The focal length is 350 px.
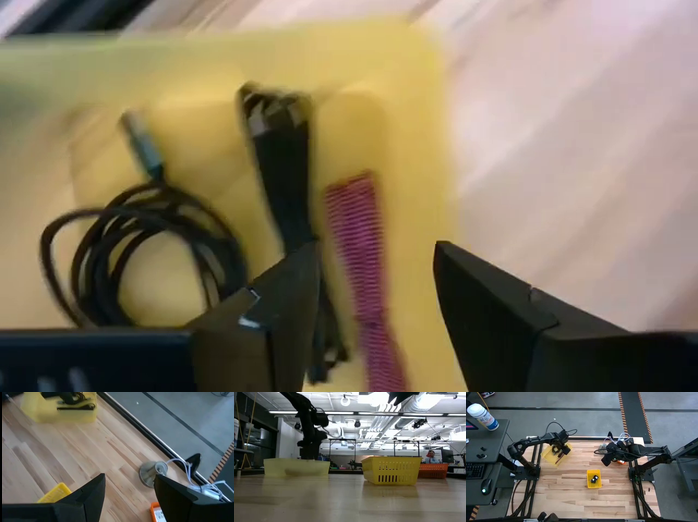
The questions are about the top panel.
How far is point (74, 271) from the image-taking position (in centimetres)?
18.0

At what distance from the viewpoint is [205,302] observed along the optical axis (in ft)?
0.610

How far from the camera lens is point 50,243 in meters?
0.181

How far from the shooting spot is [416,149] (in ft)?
0.632

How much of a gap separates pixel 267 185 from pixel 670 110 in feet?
0.761

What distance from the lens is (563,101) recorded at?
0.197m

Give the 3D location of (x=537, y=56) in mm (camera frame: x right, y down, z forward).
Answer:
(103, -79, 194)

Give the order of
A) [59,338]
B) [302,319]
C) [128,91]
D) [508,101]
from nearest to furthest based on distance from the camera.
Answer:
[59,338]
[302,319]
[128,91]
[508,101]

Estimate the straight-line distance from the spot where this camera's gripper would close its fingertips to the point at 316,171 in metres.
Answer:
0.091

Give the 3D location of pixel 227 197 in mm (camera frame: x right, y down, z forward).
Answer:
(-66, -1, 187)

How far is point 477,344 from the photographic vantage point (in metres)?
0.078

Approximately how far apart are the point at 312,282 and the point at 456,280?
36 mm

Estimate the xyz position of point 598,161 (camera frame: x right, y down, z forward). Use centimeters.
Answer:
(14.2, -2.2, 20.1)

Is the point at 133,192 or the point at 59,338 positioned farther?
the point at 133,192

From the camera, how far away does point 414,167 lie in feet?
0.634

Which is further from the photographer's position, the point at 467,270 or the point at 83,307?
the point at 83,307

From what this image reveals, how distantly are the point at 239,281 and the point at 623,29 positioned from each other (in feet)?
0.830

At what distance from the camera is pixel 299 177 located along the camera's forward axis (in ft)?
0.583

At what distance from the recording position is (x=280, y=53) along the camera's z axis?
0.601 feet

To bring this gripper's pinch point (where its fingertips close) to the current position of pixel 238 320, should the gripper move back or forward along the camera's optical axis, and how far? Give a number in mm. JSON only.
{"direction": "back", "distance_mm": 49}

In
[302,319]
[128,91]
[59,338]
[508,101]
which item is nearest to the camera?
[59,338]

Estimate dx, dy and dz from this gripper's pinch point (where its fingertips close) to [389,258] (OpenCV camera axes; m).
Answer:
(0.011, 0.014, 0.086)

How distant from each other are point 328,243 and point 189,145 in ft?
0.292

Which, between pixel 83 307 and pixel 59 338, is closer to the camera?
pixel 59 338

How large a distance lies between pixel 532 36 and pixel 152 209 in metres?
0.223

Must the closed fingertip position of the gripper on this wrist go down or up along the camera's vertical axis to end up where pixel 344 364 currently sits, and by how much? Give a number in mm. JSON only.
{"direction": "down", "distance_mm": 73}

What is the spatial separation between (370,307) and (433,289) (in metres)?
0.037
